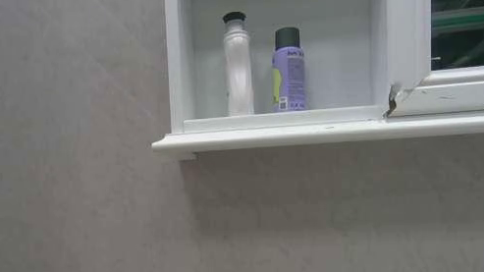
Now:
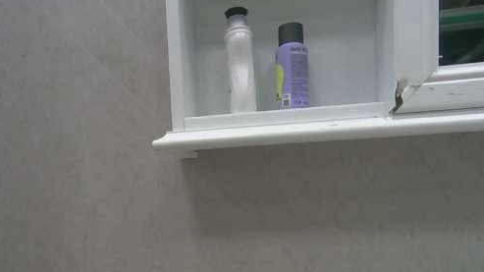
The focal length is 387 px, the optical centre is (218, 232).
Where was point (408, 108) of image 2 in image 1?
[402, 111]
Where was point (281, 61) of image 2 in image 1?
[278, 65]
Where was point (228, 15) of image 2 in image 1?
[226, 19]
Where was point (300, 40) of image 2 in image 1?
[297, 45]
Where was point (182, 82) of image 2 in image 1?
[181, 86]
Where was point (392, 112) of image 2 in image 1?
[386, 115]
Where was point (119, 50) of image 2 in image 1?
[119, 53]
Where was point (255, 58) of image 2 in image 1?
[253, 62]
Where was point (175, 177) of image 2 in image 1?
[174, 178]
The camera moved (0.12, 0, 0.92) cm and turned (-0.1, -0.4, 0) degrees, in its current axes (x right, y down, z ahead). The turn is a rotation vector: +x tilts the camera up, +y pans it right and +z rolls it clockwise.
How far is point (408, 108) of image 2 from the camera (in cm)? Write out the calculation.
Same point in image 1: (402, 111)
Lens distortion: small
Corrected for the turn = (402, 111) rotated by (0.1, 0.4, 0) degrees = (405, 110)
Disparity in x = 405 - 408 = -3 px, too small to triangulate
Depth ≈ 43.1 cm
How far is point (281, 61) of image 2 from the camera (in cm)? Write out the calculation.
Same point in image 1: (278, 65)
Lens distortion: small
Corrected for the turn = (278, 65) rotated by (0.1, 0.4, 0) degrees = (281, 64)
Disparity in y = 64 - 61 = 3 px, too small to triangulate
Depth ≈ 50.0 cm
